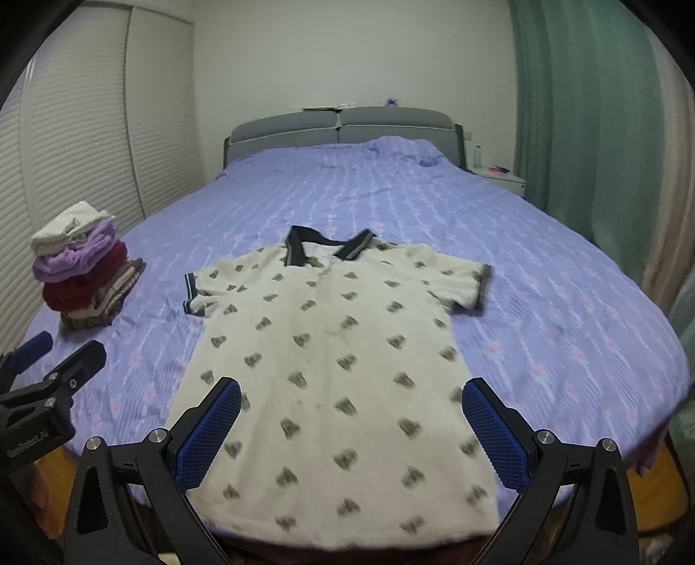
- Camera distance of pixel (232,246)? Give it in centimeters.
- About 53.4 centimetres
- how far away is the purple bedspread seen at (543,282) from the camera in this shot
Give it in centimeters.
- About 39.3 centimetres
